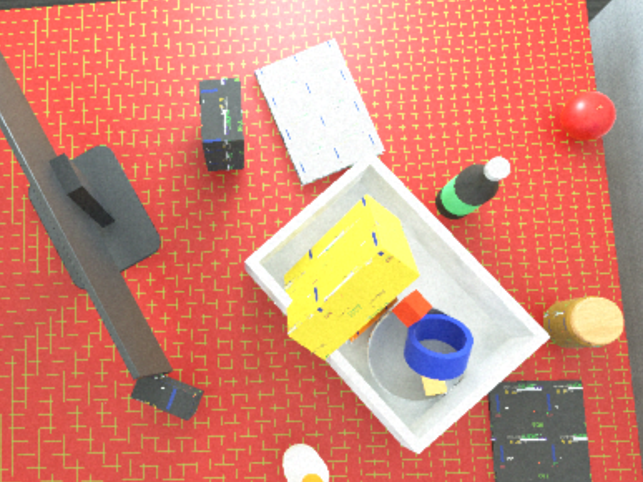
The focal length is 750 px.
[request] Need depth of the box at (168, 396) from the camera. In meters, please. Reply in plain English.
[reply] The depth is 1.06 m.
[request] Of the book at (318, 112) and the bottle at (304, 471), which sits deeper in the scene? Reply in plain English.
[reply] The book.
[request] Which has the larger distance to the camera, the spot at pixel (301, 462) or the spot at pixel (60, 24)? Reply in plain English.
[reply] The spot at pixel (60, 24) is the farther one.
